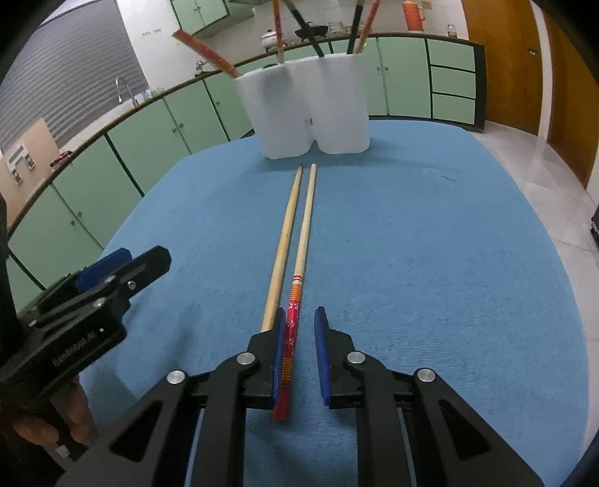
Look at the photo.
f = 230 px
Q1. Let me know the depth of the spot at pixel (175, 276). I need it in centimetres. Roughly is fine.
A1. Approximately 19 cm

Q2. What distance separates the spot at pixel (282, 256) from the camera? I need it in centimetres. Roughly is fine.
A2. Approximately 17 cm

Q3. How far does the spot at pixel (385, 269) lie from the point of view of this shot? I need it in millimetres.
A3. Approximately 142 mm

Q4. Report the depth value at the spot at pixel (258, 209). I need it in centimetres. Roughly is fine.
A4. Approximately 22 cm

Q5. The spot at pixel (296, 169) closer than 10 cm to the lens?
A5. No

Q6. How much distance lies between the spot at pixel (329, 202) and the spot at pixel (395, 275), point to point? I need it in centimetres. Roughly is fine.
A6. Approximately 10 cm

